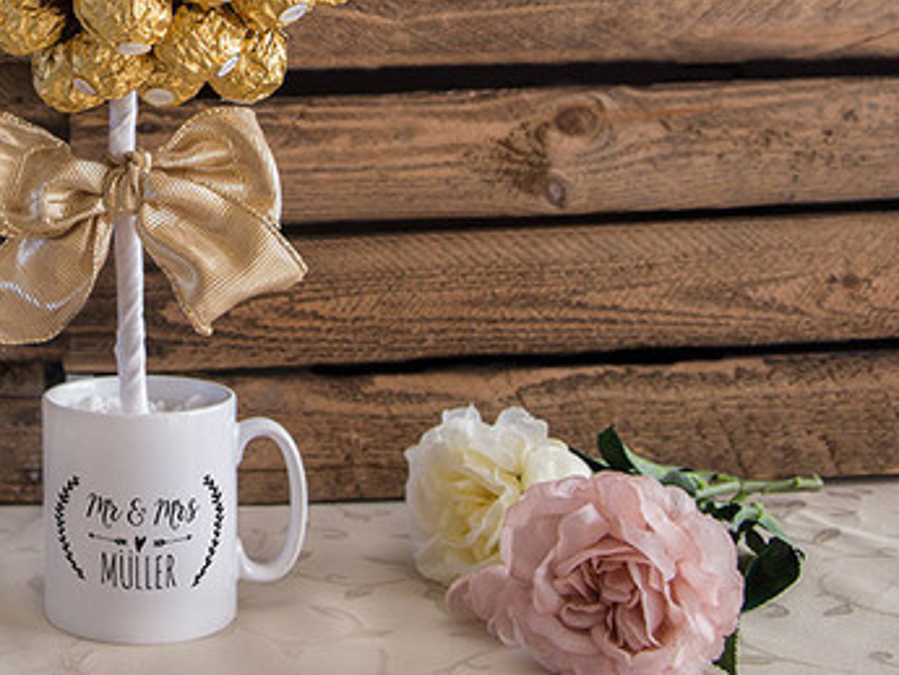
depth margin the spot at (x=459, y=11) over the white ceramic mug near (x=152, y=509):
17.1 cm.
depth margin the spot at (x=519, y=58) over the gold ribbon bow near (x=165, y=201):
16.0 cm.
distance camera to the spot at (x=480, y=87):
110.1 cm.
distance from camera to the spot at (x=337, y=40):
106.7 cm.
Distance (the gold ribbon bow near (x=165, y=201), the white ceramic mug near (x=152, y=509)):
12.0 cm.
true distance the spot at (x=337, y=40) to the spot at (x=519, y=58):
8.6 cm.
